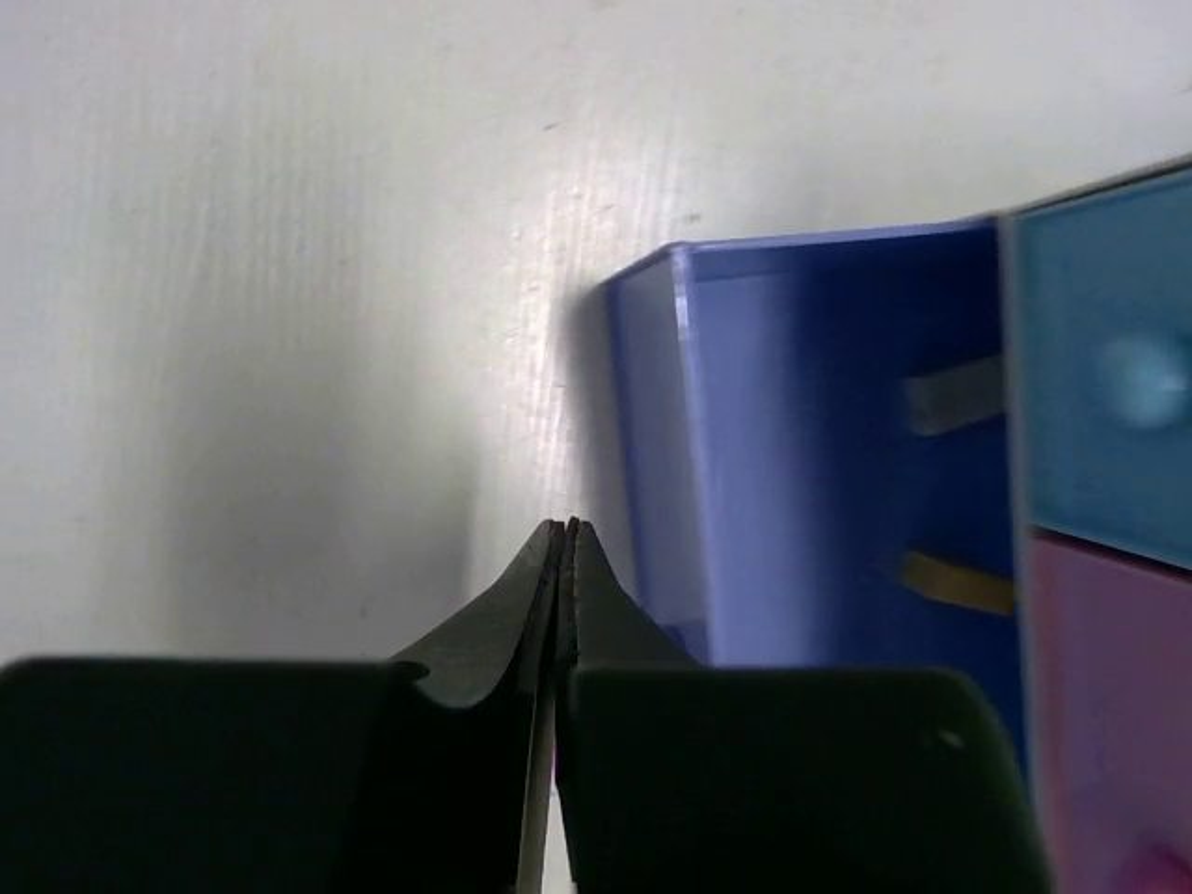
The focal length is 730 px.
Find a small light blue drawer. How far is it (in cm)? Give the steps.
Position in the image: (1099, 261)
Edges: (1099, 194), (1099, 541)
Size in the image = 541 - 194 = 347 px
Real size ≈ 7.2 cm
Depth = focal length * real size / size in the image = 730 * 7.2 / 347 = 15.1 cm
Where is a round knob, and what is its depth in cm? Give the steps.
Position in the image: (1144, 367)
Edges: (1146, 336), (1146, 429)
Size in the image = 429 - 336 = 93 px
Real size ≈ 1.8 cm
Depth = focal length * real size / size in the image = 730 * 1.8 / 93 = 14.1 cm
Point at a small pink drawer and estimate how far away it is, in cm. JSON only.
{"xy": [1110, 619], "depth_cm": 15.5}
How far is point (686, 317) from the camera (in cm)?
17.7
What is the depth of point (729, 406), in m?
0.25
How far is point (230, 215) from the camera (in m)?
0.21
